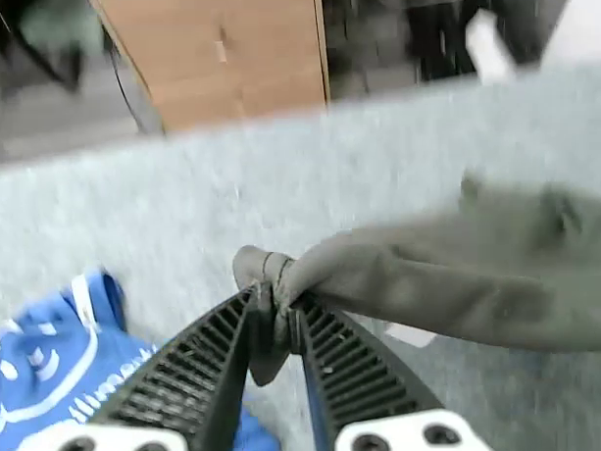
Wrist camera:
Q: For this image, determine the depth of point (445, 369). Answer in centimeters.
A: Maybe 36.6 cm.
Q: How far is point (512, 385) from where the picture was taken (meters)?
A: Close to 0.351 m.
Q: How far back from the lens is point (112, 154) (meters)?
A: Point (112, 154) sits about 0.574 m away.
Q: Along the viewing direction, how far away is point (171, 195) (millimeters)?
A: About 519 mm from the camera.
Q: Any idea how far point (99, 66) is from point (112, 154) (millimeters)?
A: 1326 mm
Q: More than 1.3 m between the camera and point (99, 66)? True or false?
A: True
